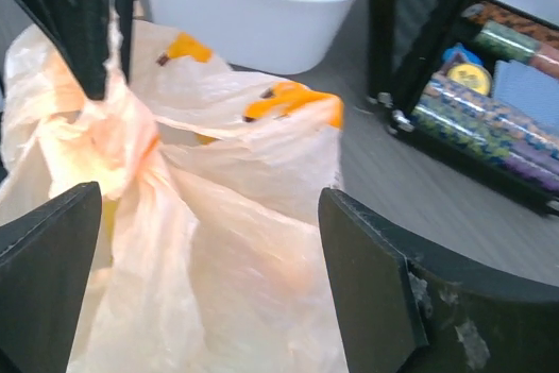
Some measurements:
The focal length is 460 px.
Query: Relative to the hand, does the bag at pixel x=263, y=137 fall on the left or right?
[1] right
[2] left
Result: [1] right
